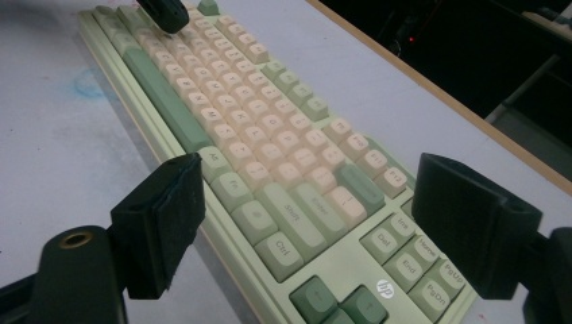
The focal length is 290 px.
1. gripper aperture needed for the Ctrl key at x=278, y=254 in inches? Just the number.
0.7
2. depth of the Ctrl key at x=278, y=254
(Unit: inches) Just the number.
5.9
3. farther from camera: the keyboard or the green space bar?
green space bar
